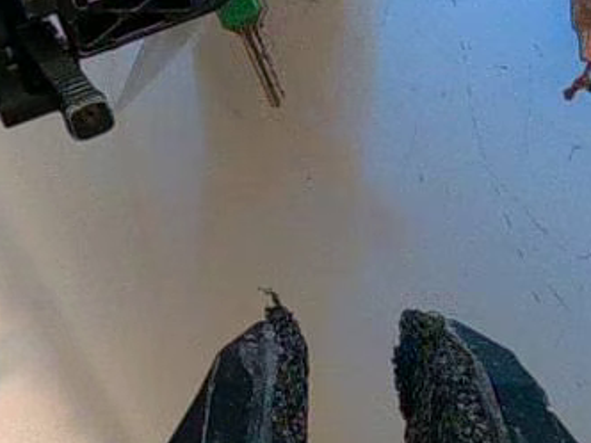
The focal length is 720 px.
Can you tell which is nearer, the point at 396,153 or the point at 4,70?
the point at 4,70

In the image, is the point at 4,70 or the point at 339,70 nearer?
the point at 4,70

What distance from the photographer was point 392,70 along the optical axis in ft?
0.79

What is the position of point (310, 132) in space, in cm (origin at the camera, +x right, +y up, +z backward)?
(0.5, 3.5, -27.9)

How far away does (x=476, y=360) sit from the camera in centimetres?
9.0

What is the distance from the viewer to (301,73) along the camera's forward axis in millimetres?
269

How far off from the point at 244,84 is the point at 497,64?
11.5cm

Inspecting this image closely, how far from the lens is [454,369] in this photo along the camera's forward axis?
3.52 inches

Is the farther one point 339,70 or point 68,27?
point 339,70

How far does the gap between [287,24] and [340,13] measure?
0.03 m

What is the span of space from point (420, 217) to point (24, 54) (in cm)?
14.2

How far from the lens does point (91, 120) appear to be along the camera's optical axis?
0.19 meters

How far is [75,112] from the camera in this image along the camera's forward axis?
18.4 cm

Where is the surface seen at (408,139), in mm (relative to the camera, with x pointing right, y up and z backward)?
(39, 28, -249)

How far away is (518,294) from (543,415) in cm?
16.8

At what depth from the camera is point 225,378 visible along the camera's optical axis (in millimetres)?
87

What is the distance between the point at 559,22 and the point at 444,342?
12.7cm

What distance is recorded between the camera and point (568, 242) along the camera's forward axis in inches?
8.67

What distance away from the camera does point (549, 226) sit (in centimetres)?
22.2

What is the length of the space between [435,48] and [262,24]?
75 mm

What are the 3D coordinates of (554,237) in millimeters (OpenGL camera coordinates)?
(80, -5, -223)
